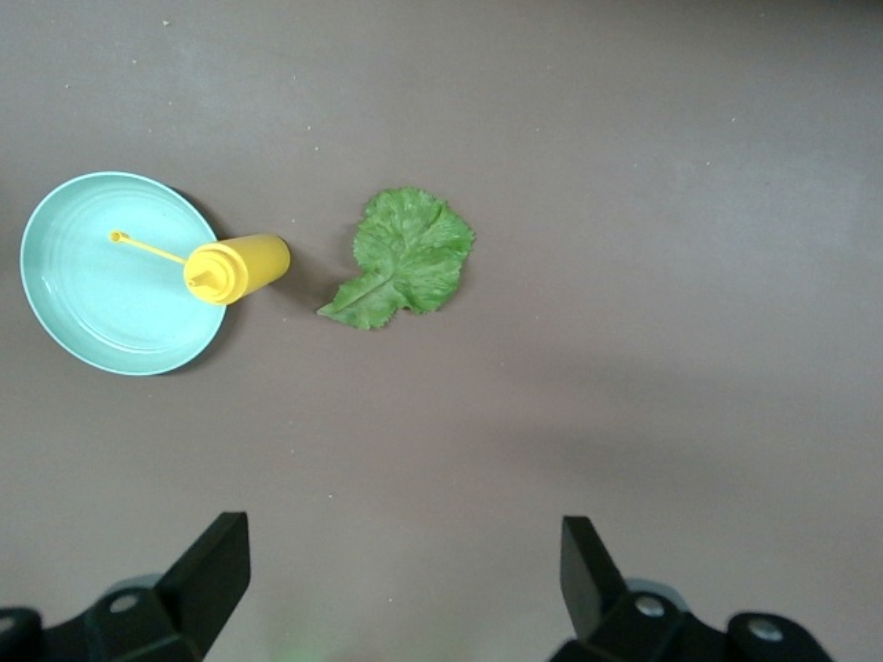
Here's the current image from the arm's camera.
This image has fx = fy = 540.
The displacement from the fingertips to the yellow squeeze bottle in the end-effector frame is 0.143m left, 0.081m up and 0.251m forward.
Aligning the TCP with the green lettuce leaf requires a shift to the left.
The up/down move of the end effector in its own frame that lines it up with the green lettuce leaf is 0.089m up.
